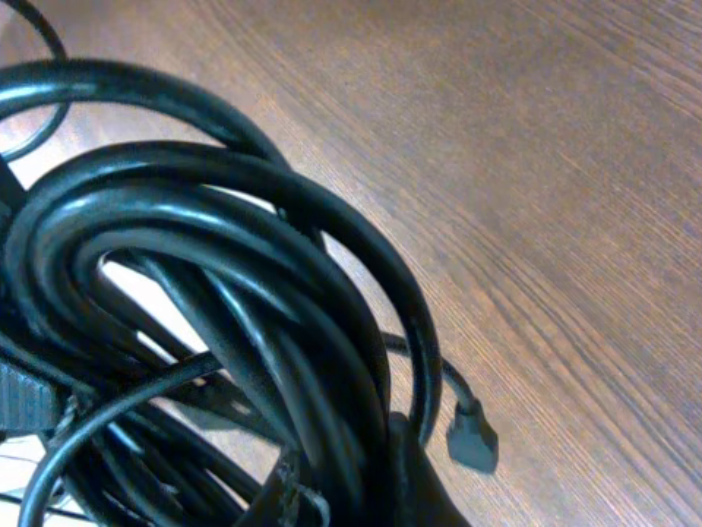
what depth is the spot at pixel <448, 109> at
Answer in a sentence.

Seen from the camera, the spot at pixel <448, 109> lies at a depth of 0.347 m.

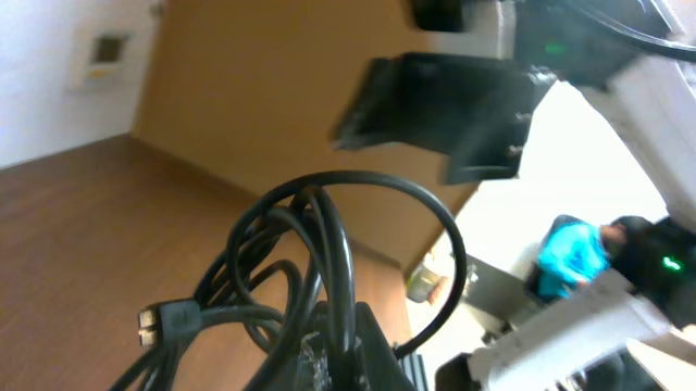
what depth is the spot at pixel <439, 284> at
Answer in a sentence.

Seen from the camera, the spot at pixel <439, 284> lies at a depth of 2.506 m.

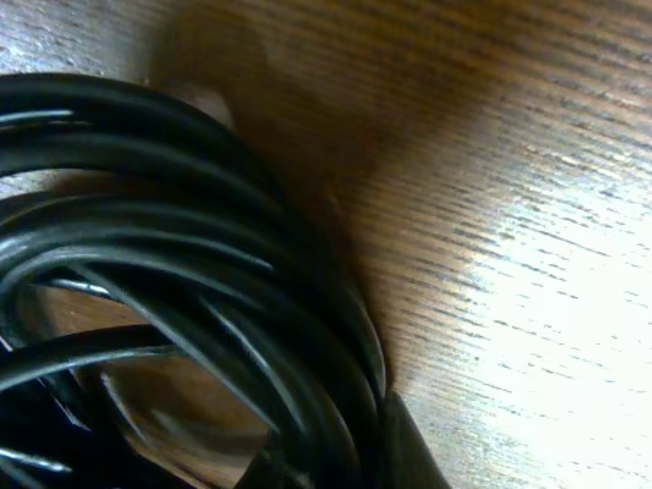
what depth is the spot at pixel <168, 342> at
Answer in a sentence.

Seen from the camera, the spot at pixel <168, 342> lies at a depth of 0.087 m.

